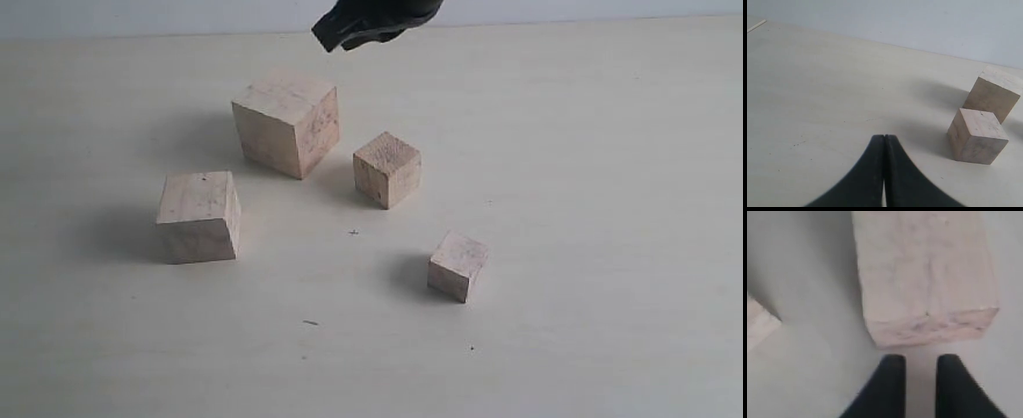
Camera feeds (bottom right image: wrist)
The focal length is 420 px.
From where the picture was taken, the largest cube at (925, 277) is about nine inches away.
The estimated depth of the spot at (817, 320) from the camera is twelve inches.
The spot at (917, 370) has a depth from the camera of twelve inches.
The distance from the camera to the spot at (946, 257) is nine inches.
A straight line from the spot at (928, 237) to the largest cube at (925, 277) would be one inch long.
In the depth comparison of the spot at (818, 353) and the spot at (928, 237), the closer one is the spot at (928, 237).
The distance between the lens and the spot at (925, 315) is nine inches.
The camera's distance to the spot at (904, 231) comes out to nine inches.
